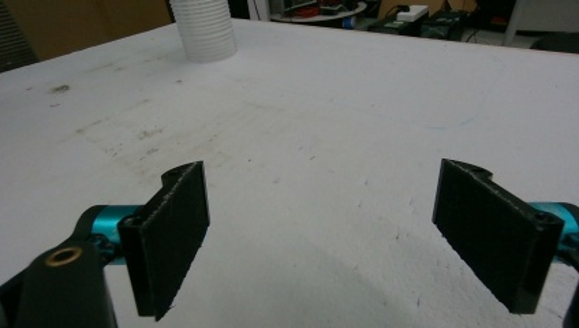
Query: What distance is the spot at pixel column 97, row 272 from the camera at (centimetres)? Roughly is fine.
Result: 5 centimetres.
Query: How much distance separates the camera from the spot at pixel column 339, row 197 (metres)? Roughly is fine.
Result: 0.18 metres or so.
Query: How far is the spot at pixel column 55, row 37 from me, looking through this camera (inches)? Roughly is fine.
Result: I'd say 60 inches.
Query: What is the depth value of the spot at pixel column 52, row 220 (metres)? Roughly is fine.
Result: Looks like 0.18 metres.
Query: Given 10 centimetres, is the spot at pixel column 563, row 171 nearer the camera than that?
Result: no
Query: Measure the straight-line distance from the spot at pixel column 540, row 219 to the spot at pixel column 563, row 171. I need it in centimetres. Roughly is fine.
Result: I'd say 16 centimetres.
